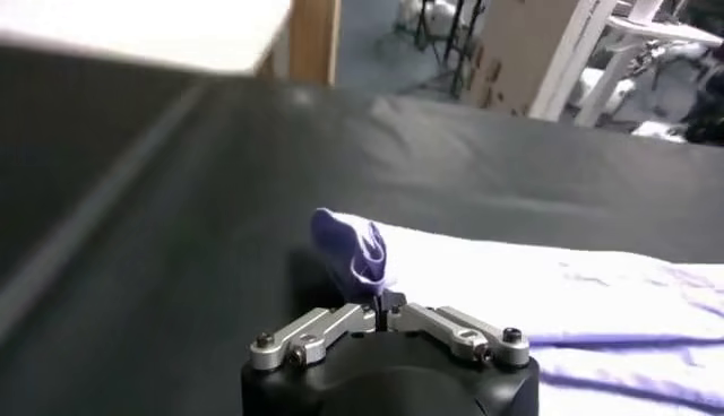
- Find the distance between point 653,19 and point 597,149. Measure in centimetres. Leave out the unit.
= 110.7
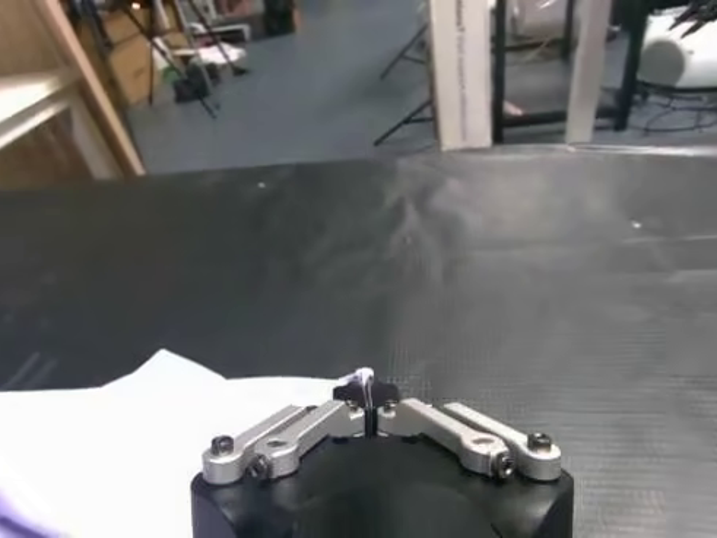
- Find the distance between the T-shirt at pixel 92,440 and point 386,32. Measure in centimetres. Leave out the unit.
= 425.2
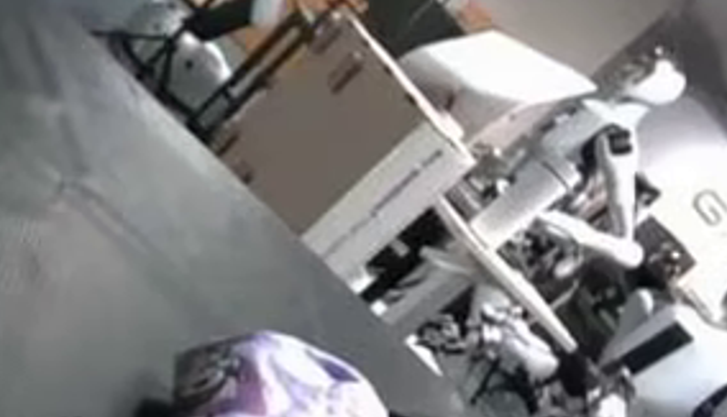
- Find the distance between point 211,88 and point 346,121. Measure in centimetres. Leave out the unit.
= 233.5
